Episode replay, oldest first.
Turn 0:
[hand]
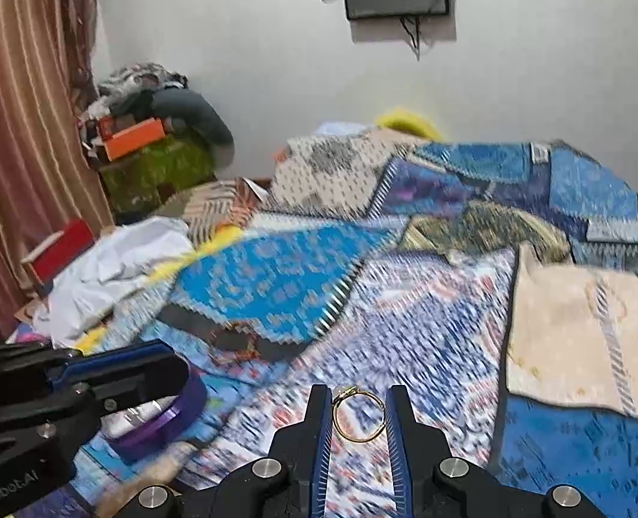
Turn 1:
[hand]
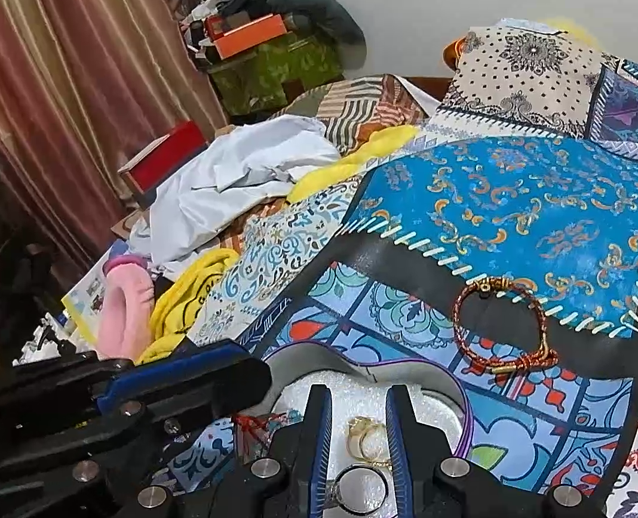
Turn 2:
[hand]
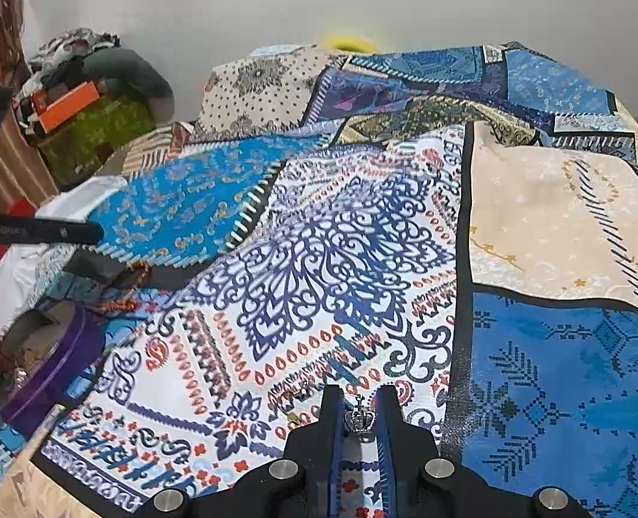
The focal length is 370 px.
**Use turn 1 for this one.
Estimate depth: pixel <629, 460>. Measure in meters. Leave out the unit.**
0.08

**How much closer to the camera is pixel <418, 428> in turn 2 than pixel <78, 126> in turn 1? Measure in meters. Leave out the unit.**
1.23

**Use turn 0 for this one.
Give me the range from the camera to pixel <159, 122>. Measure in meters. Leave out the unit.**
1.48

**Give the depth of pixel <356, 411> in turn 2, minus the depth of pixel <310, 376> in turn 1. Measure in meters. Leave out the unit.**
-0.05

